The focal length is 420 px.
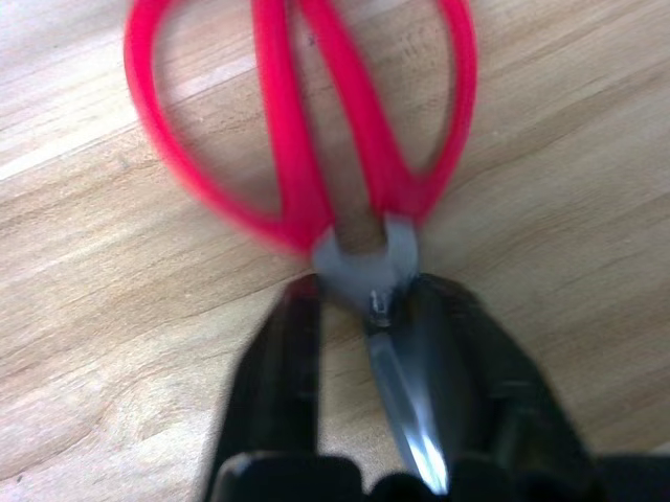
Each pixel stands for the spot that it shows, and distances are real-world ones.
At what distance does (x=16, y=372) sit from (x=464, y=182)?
0.132 metres

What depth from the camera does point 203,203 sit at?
0.114 metres

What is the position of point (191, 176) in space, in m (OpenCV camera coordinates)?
(-0.039, -0.021, 0.112)

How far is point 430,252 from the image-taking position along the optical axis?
11.3cm

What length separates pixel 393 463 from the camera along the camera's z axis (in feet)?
0.347

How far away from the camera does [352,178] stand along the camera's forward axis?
4.43 inches

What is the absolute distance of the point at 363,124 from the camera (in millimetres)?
108

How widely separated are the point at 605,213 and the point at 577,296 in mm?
24

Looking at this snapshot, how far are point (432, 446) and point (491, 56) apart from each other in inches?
4.11

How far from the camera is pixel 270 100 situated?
11.1 centimetres

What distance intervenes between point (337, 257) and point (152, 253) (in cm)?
5.3

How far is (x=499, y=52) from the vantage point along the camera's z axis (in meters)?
0.115

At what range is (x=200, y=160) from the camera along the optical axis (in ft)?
0.373

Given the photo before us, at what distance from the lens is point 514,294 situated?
0.362ft

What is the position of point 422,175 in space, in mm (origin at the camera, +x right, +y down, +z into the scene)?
(24, -22, 113)

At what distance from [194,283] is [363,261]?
0.048 m

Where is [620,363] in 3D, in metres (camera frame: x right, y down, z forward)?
(0.075, 0.029, 0.107)

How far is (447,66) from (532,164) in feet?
0.118
